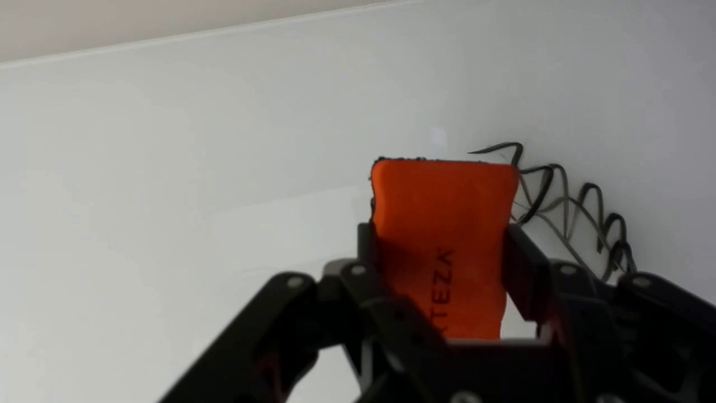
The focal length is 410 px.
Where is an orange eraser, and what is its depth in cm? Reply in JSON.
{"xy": [441, 212], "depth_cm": 15.0}
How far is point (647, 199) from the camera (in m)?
0.29
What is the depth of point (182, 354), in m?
0.29
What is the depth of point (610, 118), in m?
0.31
